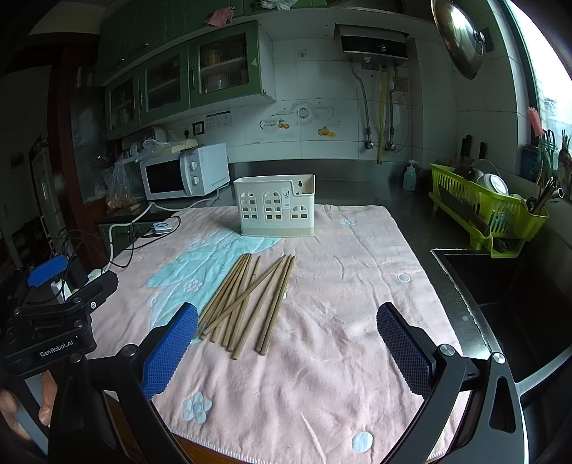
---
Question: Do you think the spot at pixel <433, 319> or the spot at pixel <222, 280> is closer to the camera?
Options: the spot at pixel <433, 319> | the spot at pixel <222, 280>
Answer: the spot at pixel <433, 319>

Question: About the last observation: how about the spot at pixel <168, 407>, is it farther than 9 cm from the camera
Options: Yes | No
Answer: Yes

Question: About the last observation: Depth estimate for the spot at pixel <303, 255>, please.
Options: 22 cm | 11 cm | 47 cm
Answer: 47 cm

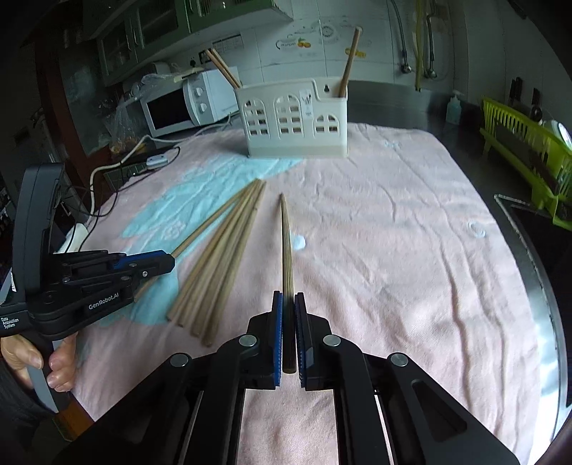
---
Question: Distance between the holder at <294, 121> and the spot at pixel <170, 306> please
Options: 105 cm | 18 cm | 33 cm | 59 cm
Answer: 33 cm

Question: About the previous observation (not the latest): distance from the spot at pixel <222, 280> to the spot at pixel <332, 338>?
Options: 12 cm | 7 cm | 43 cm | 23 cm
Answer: 23 cm

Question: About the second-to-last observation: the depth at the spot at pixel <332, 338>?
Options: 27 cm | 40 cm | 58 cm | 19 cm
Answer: 27 cm

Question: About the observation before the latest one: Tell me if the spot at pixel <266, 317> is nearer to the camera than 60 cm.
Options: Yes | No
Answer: Yes

